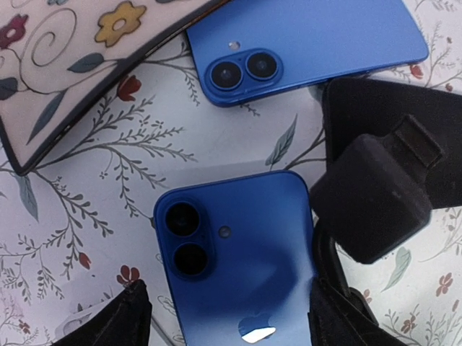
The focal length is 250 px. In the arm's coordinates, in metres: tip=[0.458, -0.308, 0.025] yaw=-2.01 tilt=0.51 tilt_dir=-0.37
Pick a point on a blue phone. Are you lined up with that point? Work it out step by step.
Blue phone: pixel (234, 237)
Where the gripper would land: (230, 287)
Gap right in the picture ≈ 0.002 m
Gap up in the picture ≈ 0.023 m
Picture right, in the arm's axes = (cos(yaw), sin(yaw)) = (cos(-2.01), sin(-2.01)) = (-0.425, -0.905)
Picture up, in the arm's axes = (-sin(yaw), cos(yaw)) = (0.905, -0.425)
Move = gap right × picture right + gap up × picture up = 0.002 × (-0.425, -0.905) + 0.023 × (0.905, -0.425) = (0.020, -0.012) m
Target = tip + move = (0.458, -0.308) + (0.020, -0.012) = (0.478, -0.320) m
Length of the move = √(0.020² + (-0.012)²) = 0.023 m
Lined up (within 0.02 m)? 0.023 ≥ 0.02, so no
